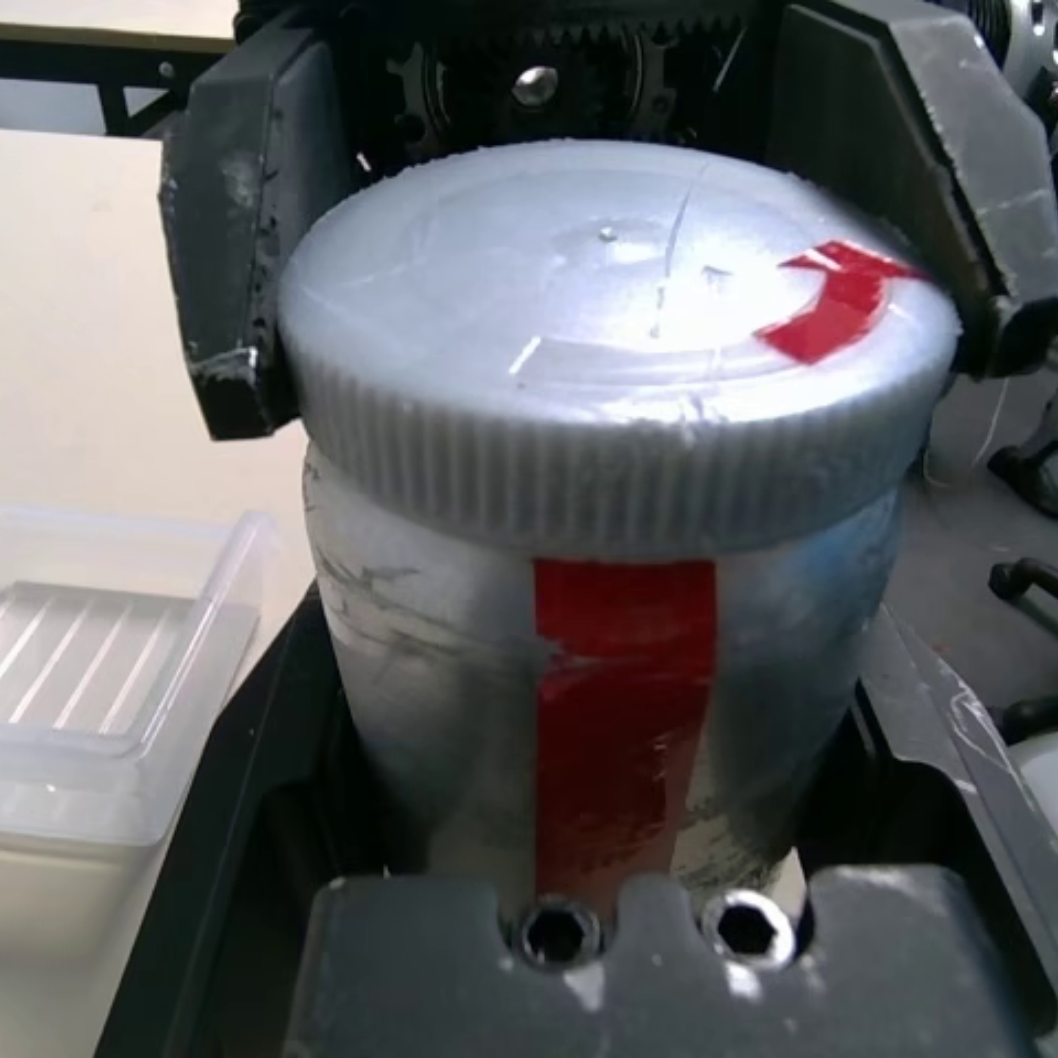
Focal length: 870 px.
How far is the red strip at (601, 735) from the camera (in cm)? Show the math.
Real span ≈ 1.3 cm
Edge pixels: (538, 735), (697, 735)
Span in pixels = 697 − 538 = 159 px
Distance from the camera = focal length × real span / span in pixels = 870 × 1.3 / 159 = 7.1 cm
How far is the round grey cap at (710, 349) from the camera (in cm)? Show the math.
Real span ≈ 4.8 cm
Edge pixels: (287, 349), (953, 349)
Span in pixels = 953 − 287 = 666 px
Distance from the camera = focal length × real span / span in pixels = 870 × 4.8 / 666 = 6.3 cm
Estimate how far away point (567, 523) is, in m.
0.06
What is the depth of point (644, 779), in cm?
7.3
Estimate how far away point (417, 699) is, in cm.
7.4
